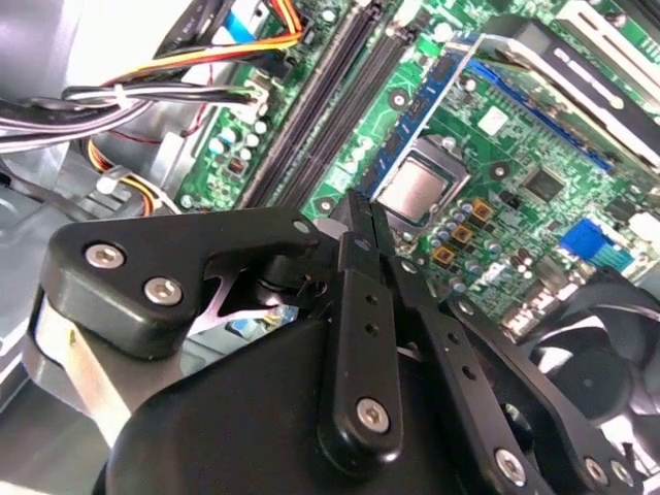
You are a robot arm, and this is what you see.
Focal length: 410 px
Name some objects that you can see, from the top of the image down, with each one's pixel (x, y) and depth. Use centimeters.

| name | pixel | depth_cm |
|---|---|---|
| black memory slot | [358, 26] | 19.9 |
| black memory slot | [386, 56] | 21.1 |
| colored cable bundle | [81, 112] | 17.3 |
| colored cable bundle | [153, 197] | 23.3 |
| green motherboard | [546, 198] | 24.9 |

